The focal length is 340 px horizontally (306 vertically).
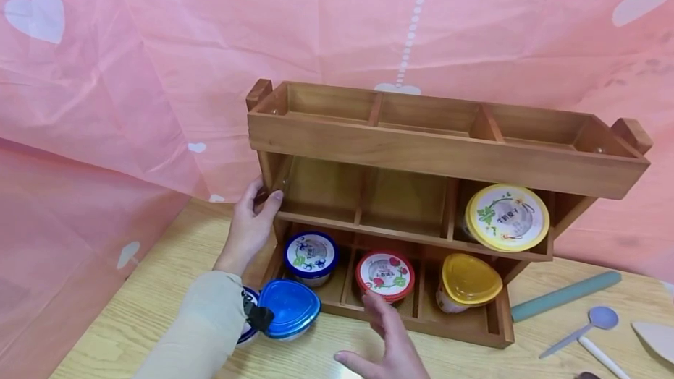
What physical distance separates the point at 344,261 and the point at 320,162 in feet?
0.74

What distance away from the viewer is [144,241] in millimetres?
671

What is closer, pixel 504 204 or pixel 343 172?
pixel 504 204

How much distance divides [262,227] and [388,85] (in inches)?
10.70

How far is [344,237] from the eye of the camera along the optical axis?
2.178ft

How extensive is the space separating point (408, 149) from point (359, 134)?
54mm

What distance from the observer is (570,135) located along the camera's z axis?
0.45 m

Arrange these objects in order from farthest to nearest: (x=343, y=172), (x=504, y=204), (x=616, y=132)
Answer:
(x=343, y=172), (x=504, y=204), (x=616, y=132)

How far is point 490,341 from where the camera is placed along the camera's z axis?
1.869 feet

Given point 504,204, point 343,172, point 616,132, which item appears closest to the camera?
point 616,132

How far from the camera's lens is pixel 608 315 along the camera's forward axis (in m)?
0.62

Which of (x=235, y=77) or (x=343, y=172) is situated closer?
(x=235, y=77)

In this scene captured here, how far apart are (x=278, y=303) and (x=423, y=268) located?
271 mm

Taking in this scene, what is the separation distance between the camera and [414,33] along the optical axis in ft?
1.23

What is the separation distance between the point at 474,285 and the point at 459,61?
0.38 meters

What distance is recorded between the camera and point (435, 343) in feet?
1.95

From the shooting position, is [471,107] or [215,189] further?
[215,189]

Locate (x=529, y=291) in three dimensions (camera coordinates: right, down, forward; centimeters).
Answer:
(35.3, 20.8, 64.2)

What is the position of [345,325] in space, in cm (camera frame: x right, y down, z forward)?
(1.5, 26.8, 61.1)

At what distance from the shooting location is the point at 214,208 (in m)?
0.79

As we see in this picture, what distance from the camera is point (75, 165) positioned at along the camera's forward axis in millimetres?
443

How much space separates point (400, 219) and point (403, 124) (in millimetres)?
164

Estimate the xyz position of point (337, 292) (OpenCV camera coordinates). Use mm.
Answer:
(1, 210, 635)
